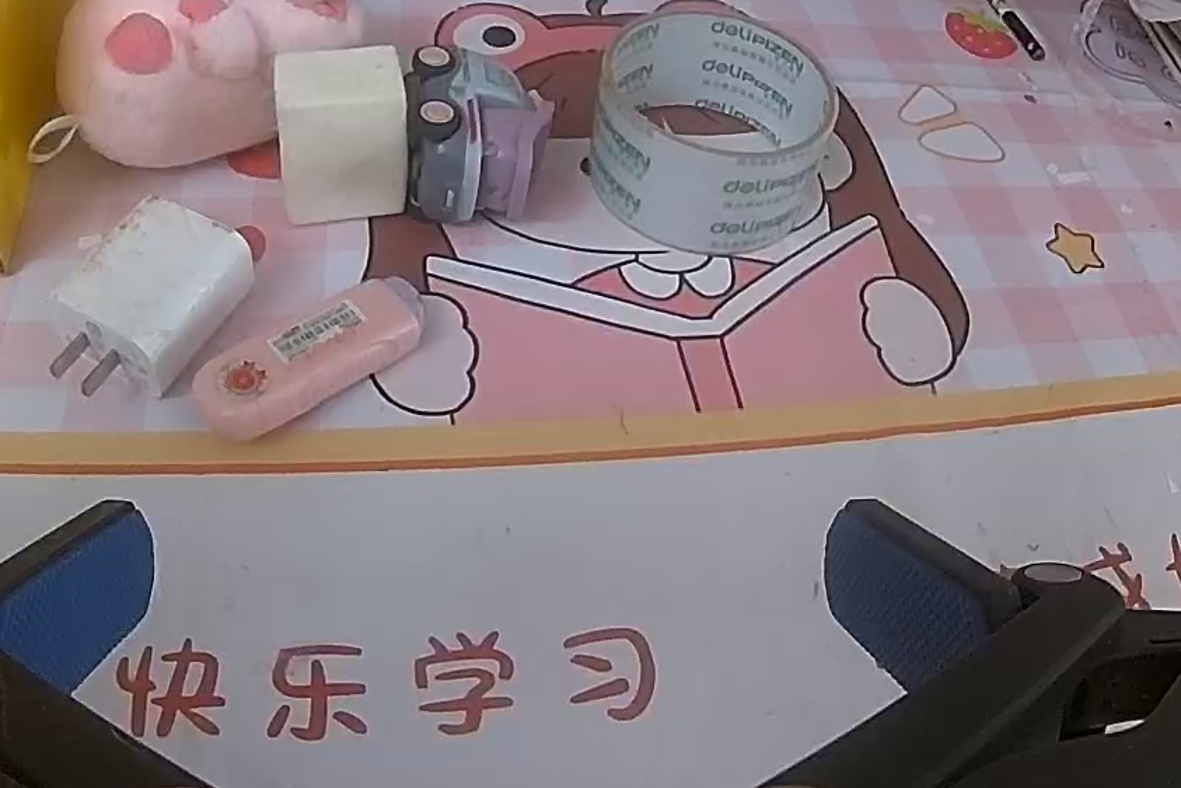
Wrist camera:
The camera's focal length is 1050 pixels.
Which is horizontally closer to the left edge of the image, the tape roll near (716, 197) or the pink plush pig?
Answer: the pink plush pig
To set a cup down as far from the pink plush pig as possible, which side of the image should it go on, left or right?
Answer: right
